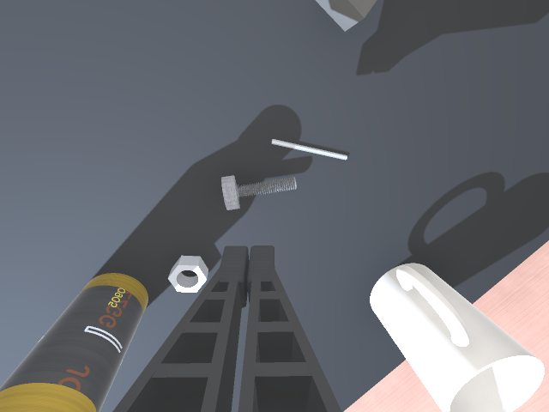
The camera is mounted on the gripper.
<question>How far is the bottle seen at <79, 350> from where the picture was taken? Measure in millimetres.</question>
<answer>138 millimetres.</answer>
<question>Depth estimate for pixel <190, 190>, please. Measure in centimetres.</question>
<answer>18.3 centimetres.</answer>
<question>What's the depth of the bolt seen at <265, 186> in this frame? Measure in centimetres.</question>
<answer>17.4 centimetres.</answer>
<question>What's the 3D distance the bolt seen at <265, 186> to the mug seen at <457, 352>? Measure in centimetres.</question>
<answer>17.0 centimetres.</answer>
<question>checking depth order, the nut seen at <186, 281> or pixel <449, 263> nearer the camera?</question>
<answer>The nut seen at <186, 281>.</answer>
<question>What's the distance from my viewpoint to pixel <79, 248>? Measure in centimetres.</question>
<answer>18.6 centimetres.</answer>
